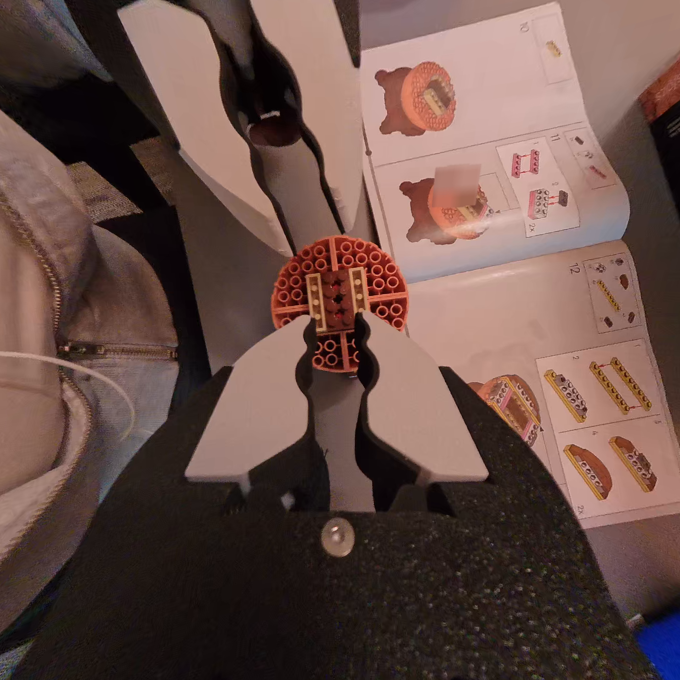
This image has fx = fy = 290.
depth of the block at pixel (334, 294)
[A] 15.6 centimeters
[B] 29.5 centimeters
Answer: [A] 15.6 centimeters
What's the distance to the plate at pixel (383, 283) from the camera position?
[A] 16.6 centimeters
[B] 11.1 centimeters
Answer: [A] 16.6 centimeters
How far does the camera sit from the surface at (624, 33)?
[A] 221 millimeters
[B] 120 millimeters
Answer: [A] 221 millimeters
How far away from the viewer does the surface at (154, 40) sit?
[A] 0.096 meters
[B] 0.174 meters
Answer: [A] 0.096 meters
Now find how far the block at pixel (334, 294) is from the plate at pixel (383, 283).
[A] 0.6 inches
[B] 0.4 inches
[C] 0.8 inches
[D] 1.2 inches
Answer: [D] 1.2 inches
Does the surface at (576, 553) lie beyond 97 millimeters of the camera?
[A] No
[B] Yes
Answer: [A] No
